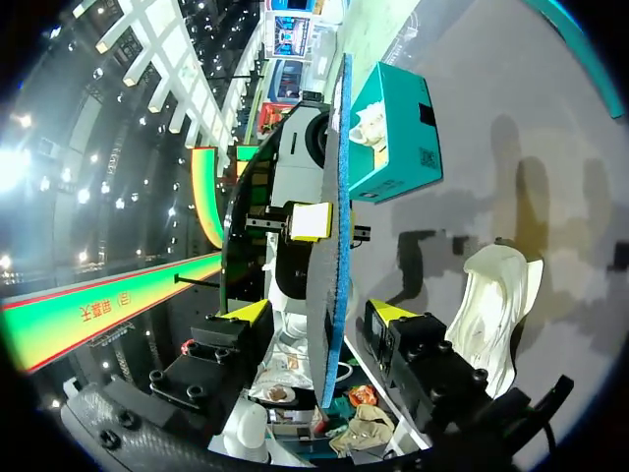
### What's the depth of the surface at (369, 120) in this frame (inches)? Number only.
21.3

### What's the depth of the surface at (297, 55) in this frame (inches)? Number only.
217.1

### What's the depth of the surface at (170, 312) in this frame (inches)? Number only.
211.1

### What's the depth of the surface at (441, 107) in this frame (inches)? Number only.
14.1

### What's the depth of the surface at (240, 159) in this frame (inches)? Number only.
250.4

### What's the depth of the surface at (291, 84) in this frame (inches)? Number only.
246.2

